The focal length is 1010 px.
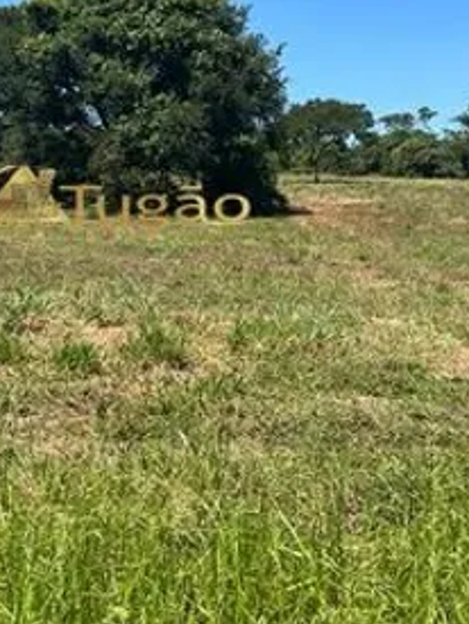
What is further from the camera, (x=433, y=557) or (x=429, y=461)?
(x=429, y=461)

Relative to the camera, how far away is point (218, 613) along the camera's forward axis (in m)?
2.66

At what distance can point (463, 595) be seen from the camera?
9.46 feet

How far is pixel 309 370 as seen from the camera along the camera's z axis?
780 centimetres

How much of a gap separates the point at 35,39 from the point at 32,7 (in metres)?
1.76

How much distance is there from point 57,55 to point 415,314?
20.9m

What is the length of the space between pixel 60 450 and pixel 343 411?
80.3 inches

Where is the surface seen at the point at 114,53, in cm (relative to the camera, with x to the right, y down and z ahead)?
(-357, -774, 2966)

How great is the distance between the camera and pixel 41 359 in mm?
7692

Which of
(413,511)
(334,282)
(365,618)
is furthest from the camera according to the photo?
(334,282)

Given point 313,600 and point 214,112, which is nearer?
point 313,600

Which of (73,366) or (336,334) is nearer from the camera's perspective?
(73,366)

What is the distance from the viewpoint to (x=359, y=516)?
14.0ft

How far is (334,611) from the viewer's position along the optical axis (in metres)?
2.65

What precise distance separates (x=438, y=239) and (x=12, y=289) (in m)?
13.4

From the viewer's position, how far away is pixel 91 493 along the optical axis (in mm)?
3886

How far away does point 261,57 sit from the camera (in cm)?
3119

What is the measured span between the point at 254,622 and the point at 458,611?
1.73 ft

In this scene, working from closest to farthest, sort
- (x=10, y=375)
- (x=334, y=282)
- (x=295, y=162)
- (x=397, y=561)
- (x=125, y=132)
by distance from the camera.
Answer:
(x=397, y=561) → (x=10, y=375) → (x=334, y=282) → (x=125, y=132) → (x=295, y=162)

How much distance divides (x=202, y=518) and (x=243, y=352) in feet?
15.0

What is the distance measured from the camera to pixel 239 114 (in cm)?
3022

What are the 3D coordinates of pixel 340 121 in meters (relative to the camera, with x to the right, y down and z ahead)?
(6.82, -12.30, 65.69)

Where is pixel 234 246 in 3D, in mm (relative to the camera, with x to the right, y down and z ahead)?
(-12, -1302, 19981)
